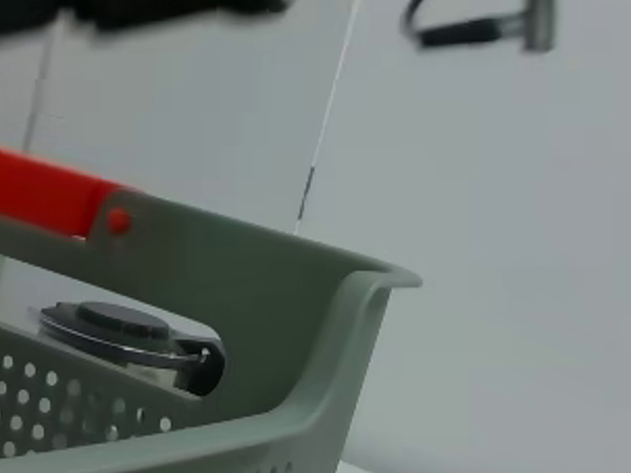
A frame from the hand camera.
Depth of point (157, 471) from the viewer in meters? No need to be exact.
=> around 0.25 meters
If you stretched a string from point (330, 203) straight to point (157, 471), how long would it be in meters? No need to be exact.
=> around 0.71 meters
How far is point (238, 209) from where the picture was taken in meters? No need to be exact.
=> around 0.86 meters
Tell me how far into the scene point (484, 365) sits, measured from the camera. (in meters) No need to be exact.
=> around 0.90 meters
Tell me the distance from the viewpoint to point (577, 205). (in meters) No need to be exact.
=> around 0.88 meters
